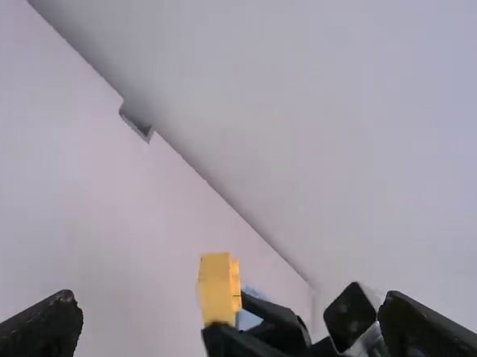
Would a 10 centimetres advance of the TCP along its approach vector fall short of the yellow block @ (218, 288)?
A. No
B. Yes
A

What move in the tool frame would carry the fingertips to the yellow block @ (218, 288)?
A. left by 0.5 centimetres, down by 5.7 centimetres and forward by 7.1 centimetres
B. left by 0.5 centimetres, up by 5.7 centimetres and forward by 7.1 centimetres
A

